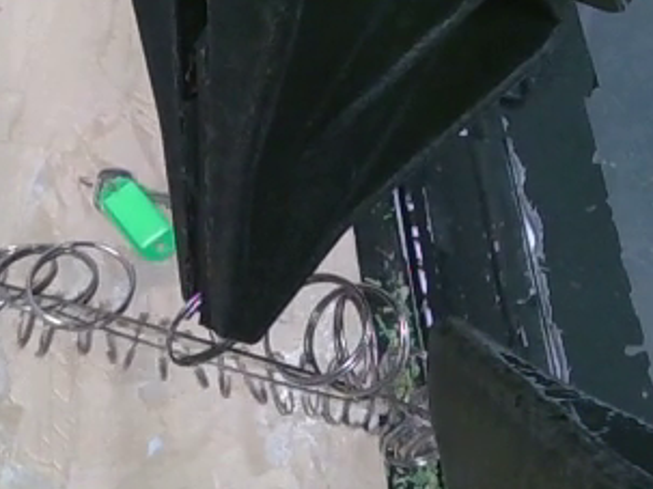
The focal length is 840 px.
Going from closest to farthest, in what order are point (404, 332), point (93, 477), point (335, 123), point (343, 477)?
point (335, 123) → point (93, 477) → point (343, 477) → point (404, 332)

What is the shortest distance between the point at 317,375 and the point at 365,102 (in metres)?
0.300

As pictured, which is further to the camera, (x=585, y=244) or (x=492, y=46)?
(x=585, y=244)

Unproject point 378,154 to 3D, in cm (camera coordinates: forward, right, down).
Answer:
(14.4, 0.9, -1.6)

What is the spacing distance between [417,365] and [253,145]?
32.9 cm

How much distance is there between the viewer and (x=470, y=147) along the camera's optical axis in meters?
0.472

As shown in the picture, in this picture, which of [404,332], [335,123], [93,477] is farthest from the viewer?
[404,332]

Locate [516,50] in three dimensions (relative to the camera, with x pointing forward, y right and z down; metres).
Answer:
(0.138, 0.030, -0.032)

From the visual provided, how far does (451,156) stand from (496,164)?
2.5cm

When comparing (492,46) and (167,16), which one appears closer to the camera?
(167,16)

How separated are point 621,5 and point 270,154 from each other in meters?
0.057

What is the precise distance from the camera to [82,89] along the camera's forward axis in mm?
440

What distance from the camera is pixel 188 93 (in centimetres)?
12.2

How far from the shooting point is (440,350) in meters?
0.146

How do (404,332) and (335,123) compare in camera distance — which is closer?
(335,123)

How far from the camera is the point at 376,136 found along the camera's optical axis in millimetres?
142

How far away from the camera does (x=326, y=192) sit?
0.463ft

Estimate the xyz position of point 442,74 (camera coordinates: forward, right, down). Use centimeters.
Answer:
(14.0, 1.9, -2.8)

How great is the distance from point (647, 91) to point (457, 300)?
179 mm

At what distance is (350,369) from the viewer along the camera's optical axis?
16.61 inches

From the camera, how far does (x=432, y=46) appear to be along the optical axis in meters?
0.127

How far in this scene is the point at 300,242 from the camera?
14.4cm
